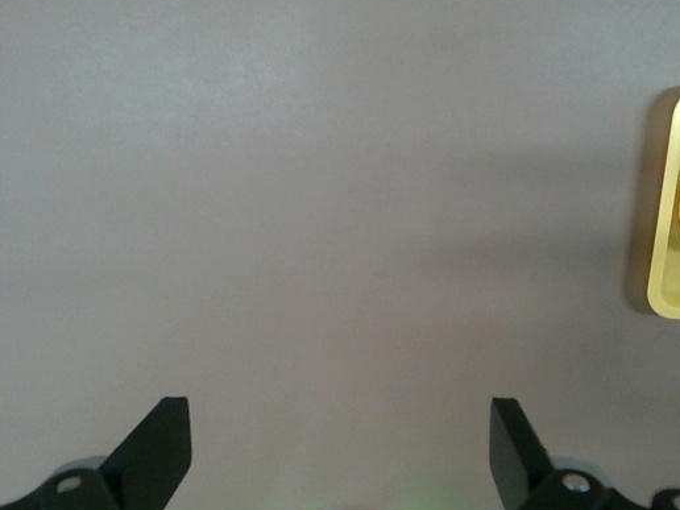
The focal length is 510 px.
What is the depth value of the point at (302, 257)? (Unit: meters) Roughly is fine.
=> about 0.60m
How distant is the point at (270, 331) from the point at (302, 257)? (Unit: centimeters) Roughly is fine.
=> about 10cm
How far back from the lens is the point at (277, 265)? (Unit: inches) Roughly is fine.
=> about 24in
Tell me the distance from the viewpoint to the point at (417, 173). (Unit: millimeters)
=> about 565mm
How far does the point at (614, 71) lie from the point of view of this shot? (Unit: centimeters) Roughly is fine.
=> about 52cm
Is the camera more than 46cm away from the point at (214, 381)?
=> yep
